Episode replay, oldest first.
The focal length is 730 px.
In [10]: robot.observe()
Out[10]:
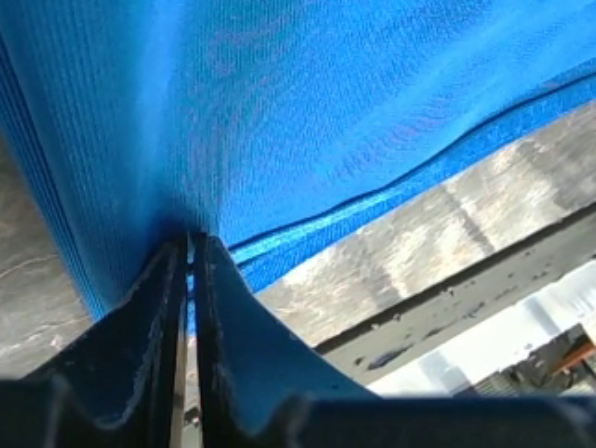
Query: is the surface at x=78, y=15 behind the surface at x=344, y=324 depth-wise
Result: no
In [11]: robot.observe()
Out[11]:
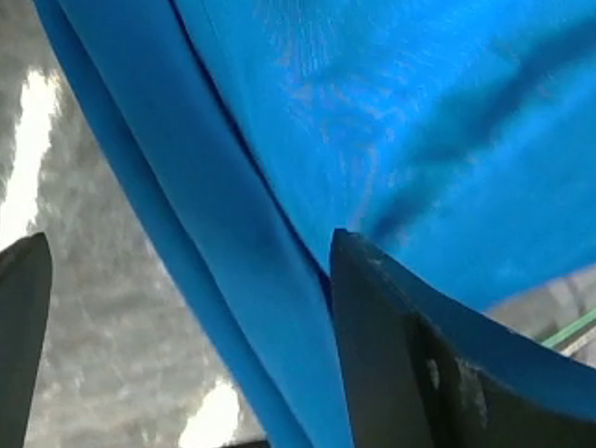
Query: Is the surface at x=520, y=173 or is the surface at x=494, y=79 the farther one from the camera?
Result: the surface at x=520, y=173
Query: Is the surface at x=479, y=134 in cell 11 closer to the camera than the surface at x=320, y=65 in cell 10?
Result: no
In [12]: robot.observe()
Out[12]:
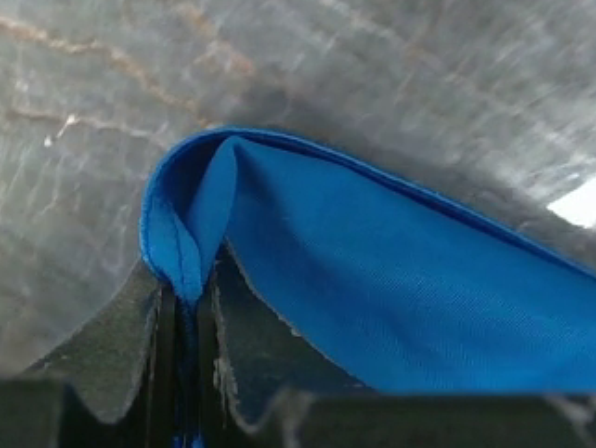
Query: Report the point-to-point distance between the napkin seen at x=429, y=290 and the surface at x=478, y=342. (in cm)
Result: about 1.8 centimetres
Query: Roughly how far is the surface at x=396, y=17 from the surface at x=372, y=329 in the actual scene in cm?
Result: about 7.9 centimetres
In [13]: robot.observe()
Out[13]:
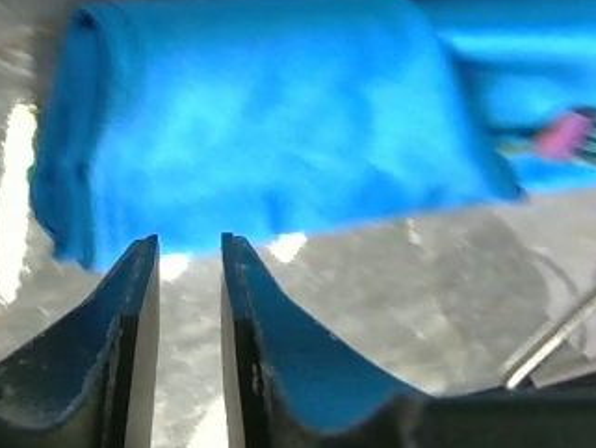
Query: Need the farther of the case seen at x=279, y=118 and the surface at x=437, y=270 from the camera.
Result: the surface at x=437, y=270
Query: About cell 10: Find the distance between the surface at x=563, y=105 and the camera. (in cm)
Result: about 20.6 centimetres
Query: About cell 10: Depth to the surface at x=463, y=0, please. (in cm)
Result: about 12.8 centimetres
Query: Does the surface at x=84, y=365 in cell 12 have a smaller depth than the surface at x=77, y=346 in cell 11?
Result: yes
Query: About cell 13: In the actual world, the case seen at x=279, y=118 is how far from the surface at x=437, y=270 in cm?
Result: about 18.7 centimetres
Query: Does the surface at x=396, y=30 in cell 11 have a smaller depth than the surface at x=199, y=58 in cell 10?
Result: no
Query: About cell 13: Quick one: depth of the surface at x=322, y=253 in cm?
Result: about 28.1 centimetres
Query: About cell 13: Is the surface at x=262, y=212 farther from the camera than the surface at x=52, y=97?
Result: yes
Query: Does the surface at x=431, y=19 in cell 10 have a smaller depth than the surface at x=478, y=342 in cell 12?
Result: yes
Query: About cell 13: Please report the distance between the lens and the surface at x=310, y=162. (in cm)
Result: about 19.4 centimetres
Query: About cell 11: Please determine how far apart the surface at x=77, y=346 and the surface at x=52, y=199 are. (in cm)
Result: about 8.2 centimetres
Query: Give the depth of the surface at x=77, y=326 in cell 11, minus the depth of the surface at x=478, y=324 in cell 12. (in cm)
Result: 5.9 centimetres
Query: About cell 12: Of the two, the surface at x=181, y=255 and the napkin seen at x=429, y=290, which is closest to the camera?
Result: the surface at x=181, y=255
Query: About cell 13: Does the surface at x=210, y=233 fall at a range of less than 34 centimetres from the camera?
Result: yes
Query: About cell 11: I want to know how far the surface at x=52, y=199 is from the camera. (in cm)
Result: about 17.9 centimetres
